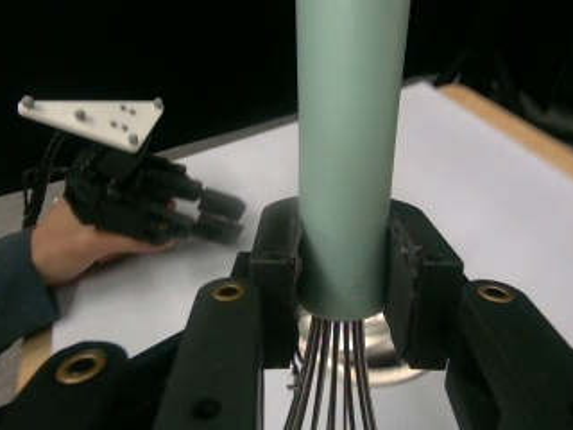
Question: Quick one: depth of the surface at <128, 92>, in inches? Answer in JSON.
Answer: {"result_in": 45.6}

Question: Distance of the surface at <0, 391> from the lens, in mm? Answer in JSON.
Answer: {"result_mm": 1030}

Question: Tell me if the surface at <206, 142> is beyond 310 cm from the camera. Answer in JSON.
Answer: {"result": false}

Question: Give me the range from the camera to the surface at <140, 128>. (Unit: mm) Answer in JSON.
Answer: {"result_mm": 279}

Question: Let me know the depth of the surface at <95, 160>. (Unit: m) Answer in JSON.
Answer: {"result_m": 0.286}

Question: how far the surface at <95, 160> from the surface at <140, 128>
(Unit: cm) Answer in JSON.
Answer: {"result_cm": 4.2}

